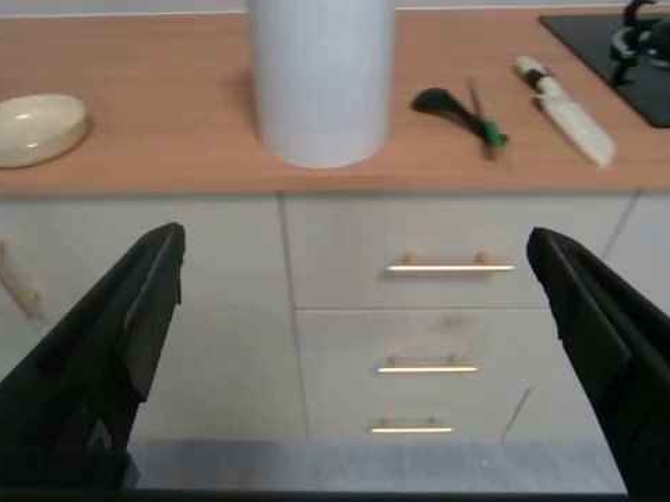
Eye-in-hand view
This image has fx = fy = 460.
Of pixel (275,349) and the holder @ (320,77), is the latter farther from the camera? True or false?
false

